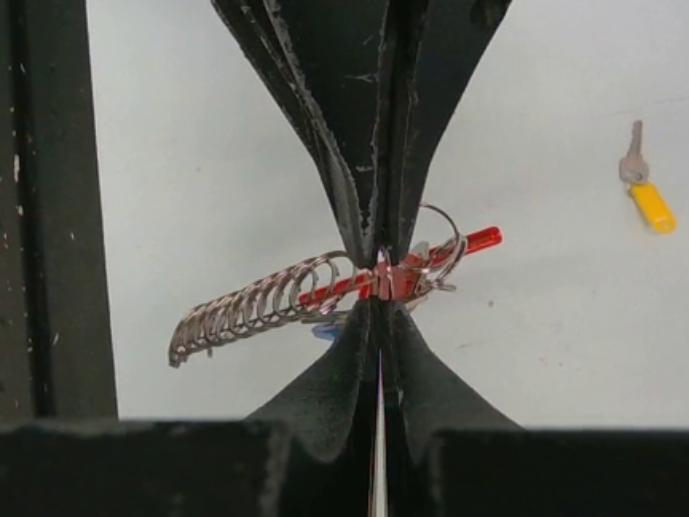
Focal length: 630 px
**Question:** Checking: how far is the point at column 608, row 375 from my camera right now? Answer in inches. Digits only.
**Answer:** 18.0

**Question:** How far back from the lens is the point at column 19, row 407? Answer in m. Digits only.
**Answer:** 0.359

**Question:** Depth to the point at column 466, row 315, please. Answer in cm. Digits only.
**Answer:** 43.1

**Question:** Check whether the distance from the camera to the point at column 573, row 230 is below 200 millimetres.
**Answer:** Nope.

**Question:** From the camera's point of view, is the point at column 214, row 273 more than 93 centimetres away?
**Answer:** Nope.

